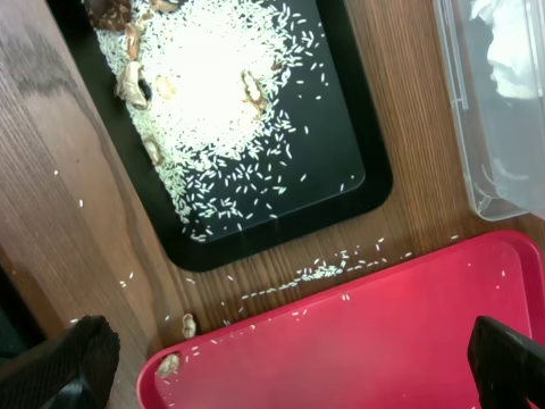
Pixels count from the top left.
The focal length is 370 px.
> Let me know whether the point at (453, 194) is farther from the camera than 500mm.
No.
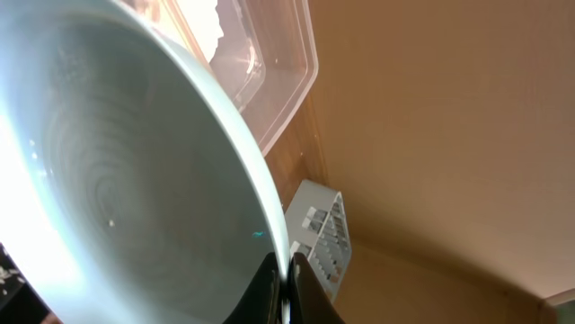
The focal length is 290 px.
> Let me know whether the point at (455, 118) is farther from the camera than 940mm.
No.
